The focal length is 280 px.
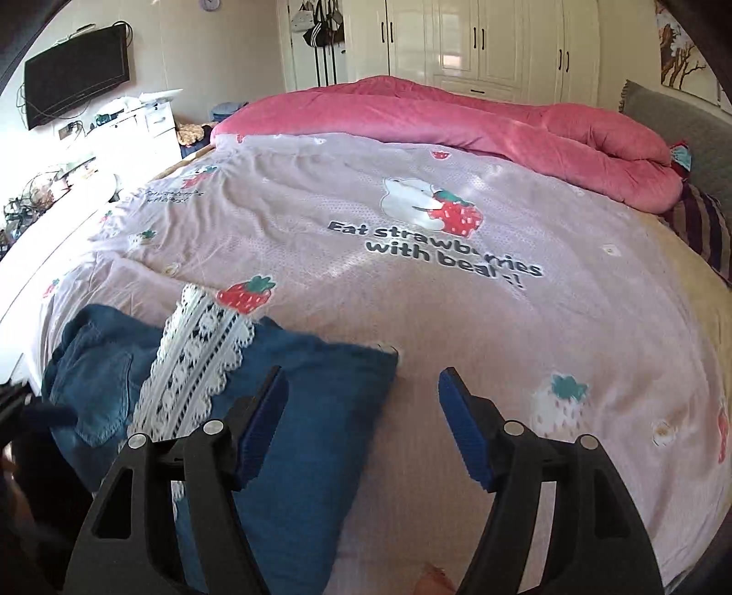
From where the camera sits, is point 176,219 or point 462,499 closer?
point 462,499

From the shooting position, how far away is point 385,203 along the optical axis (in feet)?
1.216

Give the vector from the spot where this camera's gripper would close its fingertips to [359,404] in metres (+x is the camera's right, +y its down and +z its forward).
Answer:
(-0.003, 0.023, 0.025)

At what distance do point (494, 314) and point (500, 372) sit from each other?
6.3cm

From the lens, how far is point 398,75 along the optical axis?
75.46 inches

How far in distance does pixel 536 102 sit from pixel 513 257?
2608 millimetres

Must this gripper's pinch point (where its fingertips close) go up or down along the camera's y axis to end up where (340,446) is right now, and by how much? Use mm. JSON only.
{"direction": "down", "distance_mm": 42}

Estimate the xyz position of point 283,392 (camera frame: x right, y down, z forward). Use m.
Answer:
(-0.032, 0.036, 0.105)

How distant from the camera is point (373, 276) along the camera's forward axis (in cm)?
27.2

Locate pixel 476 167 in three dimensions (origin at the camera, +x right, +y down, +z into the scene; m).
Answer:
(0.215, -0.254, 0.460)

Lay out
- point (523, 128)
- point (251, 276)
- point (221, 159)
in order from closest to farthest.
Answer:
point (251, 276), point (523, 128), point (221, 159)

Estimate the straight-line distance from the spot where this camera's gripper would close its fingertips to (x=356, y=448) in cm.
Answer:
4.6

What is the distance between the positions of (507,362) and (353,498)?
14.7 cm

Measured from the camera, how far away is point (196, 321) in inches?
6.61

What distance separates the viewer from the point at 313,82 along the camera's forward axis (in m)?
2.553

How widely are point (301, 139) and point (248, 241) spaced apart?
43.0cm

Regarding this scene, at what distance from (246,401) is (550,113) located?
1.127 metres

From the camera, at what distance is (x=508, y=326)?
0.219 meters

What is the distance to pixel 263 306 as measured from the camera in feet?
0.837

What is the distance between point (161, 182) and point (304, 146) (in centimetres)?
43.7

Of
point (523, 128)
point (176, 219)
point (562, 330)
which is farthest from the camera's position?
point (523, 128)

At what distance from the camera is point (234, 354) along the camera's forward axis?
0.168 m

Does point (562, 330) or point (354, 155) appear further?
point (354, 155)

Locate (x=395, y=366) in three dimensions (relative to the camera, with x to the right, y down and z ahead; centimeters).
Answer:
(2.1, 4.2, 17.8)

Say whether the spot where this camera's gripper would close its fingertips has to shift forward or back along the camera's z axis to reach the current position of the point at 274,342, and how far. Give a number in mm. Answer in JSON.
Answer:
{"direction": "forward", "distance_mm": 47}

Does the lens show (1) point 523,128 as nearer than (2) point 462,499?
No

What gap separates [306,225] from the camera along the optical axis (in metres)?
0.346
